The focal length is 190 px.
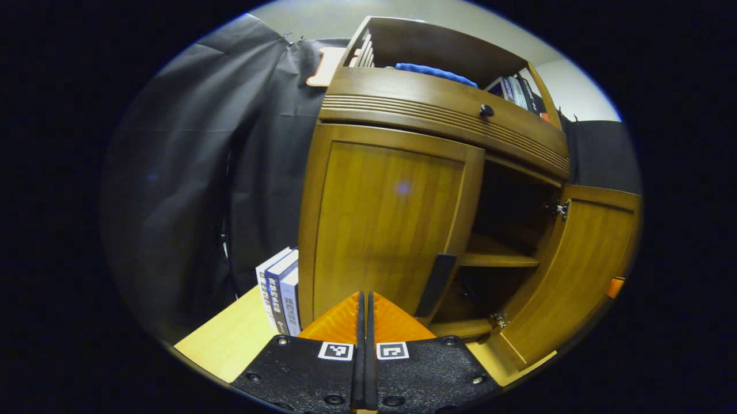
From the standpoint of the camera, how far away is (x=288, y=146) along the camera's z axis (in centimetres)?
63.5

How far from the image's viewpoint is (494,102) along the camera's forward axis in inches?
8.92

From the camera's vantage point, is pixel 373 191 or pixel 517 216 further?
pixel 517 216

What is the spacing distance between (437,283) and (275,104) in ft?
2.763

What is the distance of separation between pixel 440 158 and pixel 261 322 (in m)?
0.627

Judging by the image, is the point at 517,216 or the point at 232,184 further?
the point at 232,184

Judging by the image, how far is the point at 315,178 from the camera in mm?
265

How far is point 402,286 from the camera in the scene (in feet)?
0.971

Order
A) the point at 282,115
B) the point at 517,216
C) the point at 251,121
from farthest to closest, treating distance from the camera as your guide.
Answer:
the point at 282,115, the point at 251,121, the point at 517,216

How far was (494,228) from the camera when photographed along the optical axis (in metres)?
0.508

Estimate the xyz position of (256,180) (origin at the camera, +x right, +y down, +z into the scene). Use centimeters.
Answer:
(-41.2, -11.8, 58.3)

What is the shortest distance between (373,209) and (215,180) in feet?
1.620

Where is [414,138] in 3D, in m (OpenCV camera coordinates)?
(0.068, -0.117, 0.247)

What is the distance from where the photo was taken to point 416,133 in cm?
25.3

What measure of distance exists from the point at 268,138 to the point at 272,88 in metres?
0.265

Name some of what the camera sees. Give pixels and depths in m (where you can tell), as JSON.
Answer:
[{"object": "blue cloth", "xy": [434, 72]}, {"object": "round knob", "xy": [486, 110], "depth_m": 0.219}, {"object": "table", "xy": [230, 338]}]

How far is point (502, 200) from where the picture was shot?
0.482 m

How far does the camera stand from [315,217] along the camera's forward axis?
27.7 centimetres
